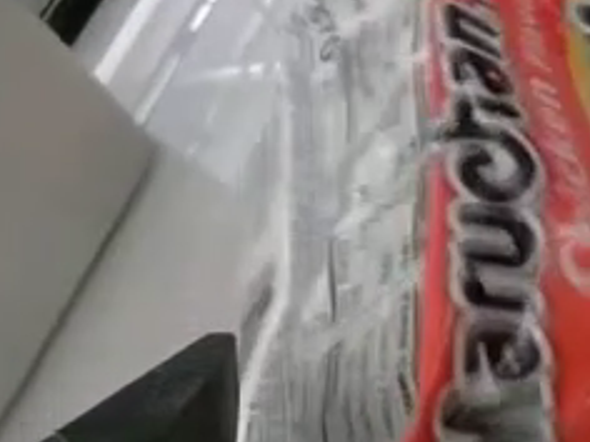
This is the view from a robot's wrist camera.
Query: If I drew a straight line from the point at (x=483, y=181) to the point at (x=571, y=373), how long would it be?
A. 4.2 cm
B. 2.2 cm
Result: B.
Query: Is the point at (x=166, y=438) nearer the camera than the point at (x=48, y=103) is?
A. Yes
B. No
Result: A.
Query: i need the depth for the point at (x=571, y=373)
A. 3.4 cm
B. 7.3 cm
Result: B.
Query: Of the two, the point at (x=228, y=48) and the point at (x=573, y=43), which is closest to the camera?
A. the point at (x=228, y=48)
B. the point at (x=573, y=43)
Result: B.
Query: Camera-to-point at (x=483, y=181) range?
A. 4.5 cm
B. 8.3 cm
Result: B.
Query: From the camera, how far is the point at (x=568, y=143)?
A. 17.4 cm
B. 8.4 cm
Result: B.
